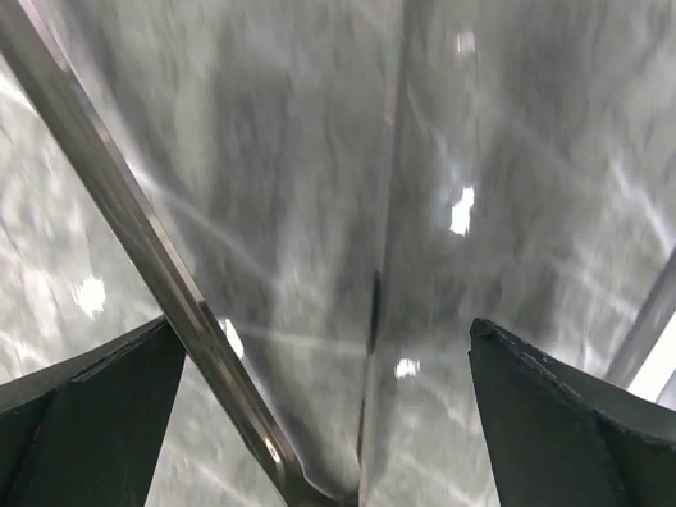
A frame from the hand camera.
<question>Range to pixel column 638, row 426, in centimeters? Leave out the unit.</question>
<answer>7.2</answer>
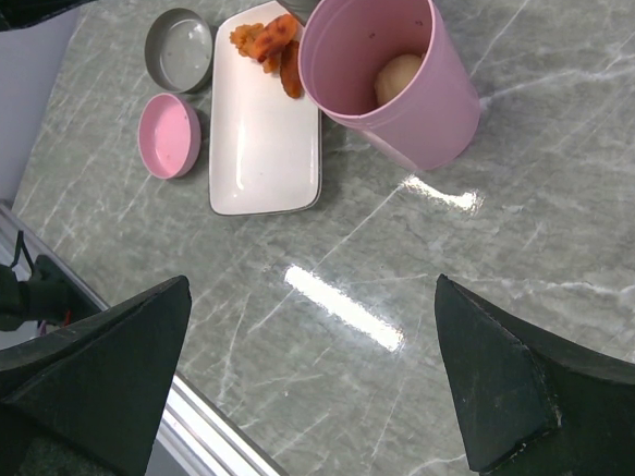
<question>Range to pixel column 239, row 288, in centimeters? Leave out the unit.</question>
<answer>52.4</answer>
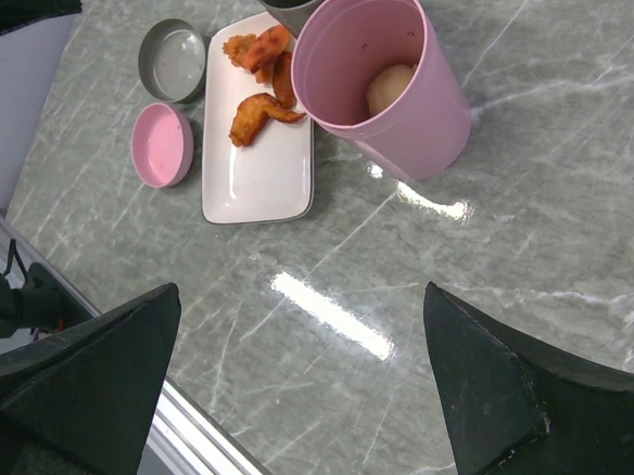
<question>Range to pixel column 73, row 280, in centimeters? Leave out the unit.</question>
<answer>68.1</answer>
